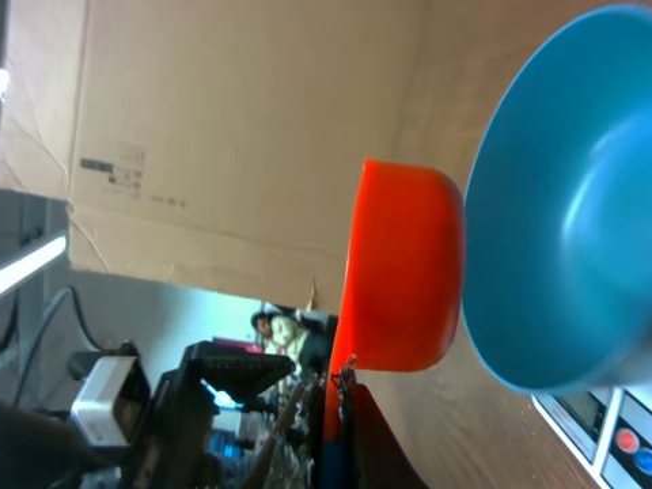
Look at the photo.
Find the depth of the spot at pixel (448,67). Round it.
70cm
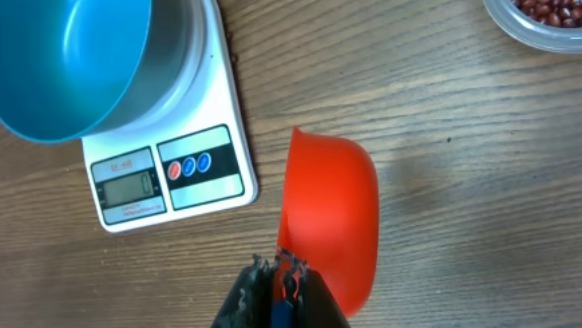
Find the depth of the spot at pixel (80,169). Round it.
41cm
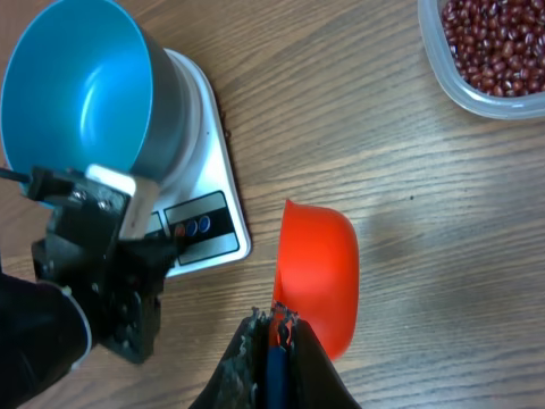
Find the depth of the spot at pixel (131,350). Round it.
25cm
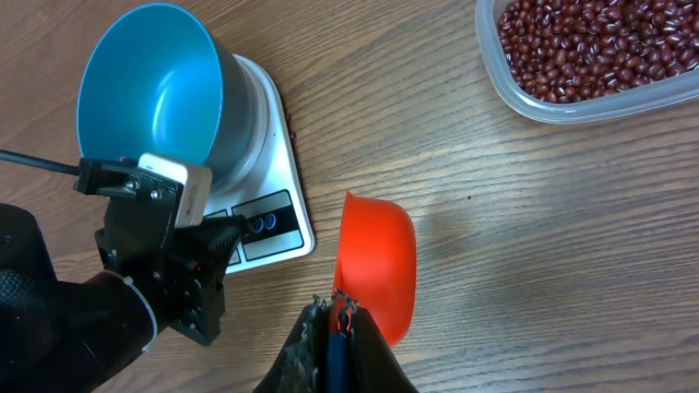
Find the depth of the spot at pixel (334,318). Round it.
8cm
